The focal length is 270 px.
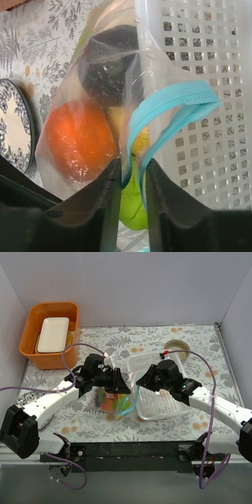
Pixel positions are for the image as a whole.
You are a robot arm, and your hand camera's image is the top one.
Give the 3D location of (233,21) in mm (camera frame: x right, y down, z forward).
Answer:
(91, -89, 226)

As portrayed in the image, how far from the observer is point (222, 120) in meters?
0.22

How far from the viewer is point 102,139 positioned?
23.0 cm

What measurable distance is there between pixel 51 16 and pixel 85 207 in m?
0.45

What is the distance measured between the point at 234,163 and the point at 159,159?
0.08 m

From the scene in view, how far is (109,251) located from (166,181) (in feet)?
0.11

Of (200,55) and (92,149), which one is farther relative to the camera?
(92,149)

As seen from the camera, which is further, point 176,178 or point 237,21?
point 237,21

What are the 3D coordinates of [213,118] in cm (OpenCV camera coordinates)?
(7.0, -0.6, 21.5)

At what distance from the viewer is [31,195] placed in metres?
0.17

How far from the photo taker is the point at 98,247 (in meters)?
0.06

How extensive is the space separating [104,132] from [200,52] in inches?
3.97

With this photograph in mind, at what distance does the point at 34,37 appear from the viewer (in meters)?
0.51

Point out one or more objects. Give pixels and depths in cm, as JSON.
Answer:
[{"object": "food", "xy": [77, 141], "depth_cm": 23.6}]

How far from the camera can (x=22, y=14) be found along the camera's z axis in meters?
0.54

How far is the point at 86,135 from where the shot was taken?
234 millimetres

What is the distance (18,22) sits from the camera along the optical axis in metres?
0.56

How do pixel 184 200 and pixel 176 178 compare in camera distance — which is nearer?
pixel 184 200
